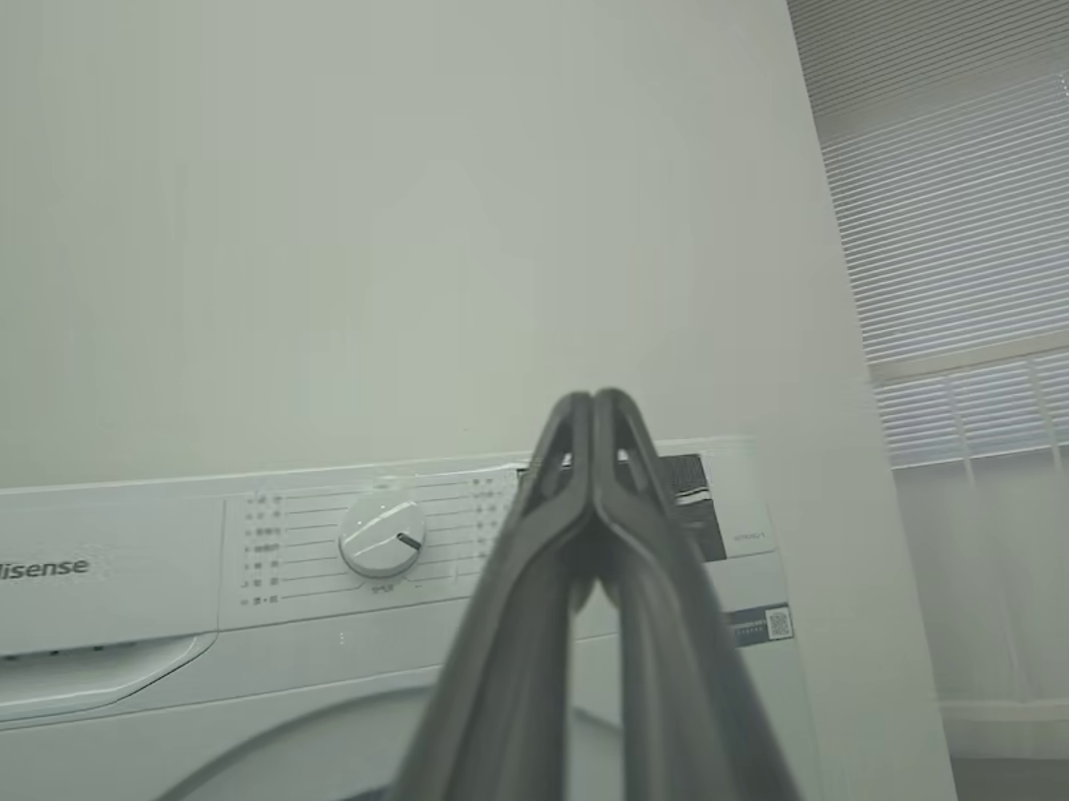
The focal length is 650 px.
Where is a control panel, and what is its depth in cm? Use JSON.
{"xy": [384, 536], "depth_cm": 44.2}
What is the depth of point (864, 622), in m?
1.20
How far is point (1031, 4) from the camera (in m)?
1.90
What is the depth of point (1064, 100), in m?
1.84
